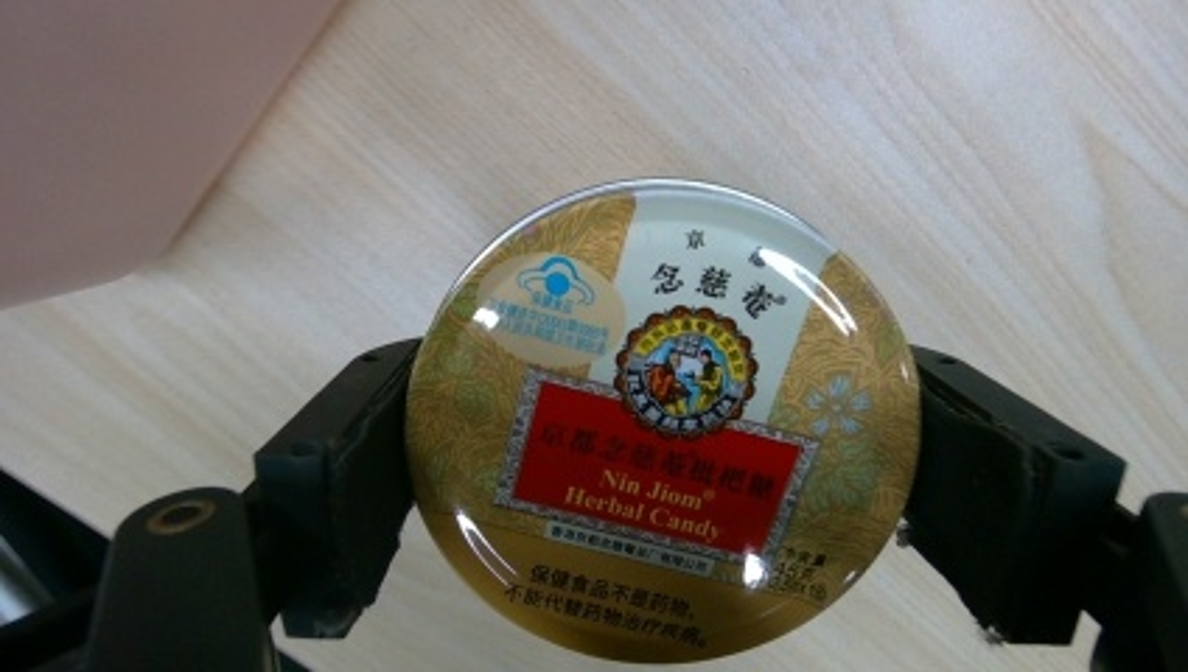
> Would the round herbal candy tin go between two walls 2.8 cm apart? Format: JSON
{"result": false}
